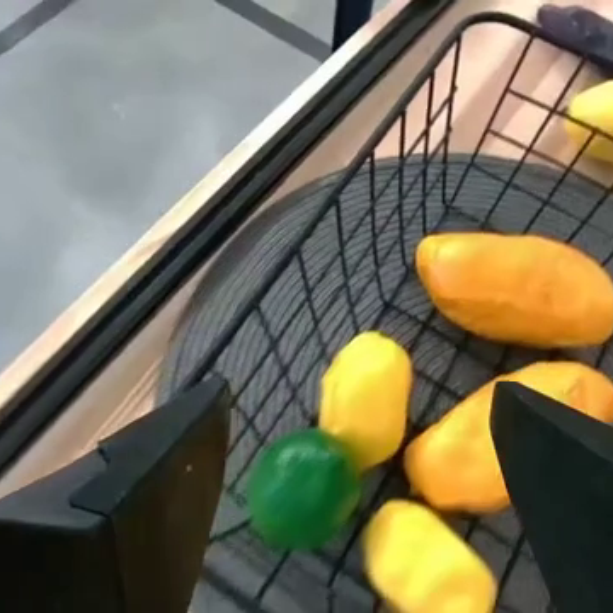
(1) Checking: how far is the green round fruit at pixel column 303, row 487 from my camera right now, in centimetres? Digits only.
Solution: 23.8
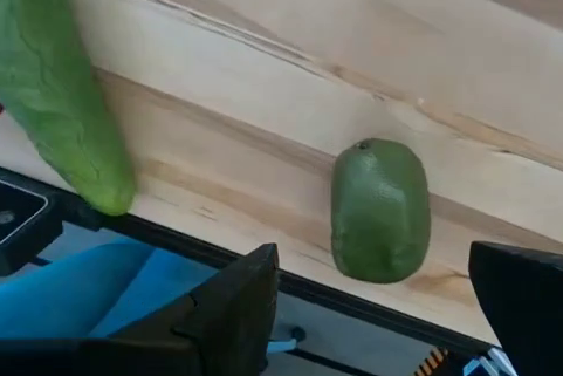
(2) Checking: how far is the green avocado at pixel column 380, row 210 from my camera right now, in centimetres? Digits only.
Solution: 15.3
